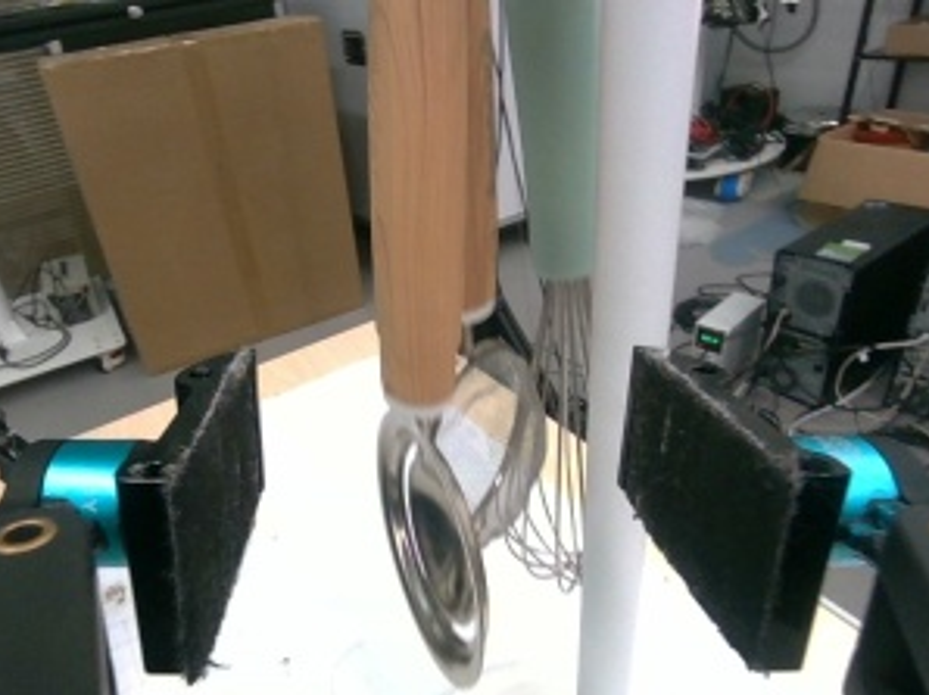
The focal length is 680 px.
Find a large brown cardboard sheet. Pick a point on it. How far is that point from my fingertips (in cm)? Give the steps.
Where the fingertips would meet: at (428, 412), depth ≈ 11.2 cm
Large brown cardboard sheet: at (197, 119), depth ≈ 179.7 cm
Forward = object depth − fingertip depth = 179.7 − 11.2 = 168.5 cm
Right of the fingertips ≈ -47.8 cm
Down from the fingertips ≈ -67.7 cm
Straight-line distance = √(forward² + right² + down²) = √(168.5² + (-47.8)² + (-67.7)²) = 187.8 cm
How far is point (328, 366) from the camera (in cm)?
76.8
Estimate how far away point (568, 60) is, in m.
0.175
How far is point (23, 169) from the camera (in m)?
2.296
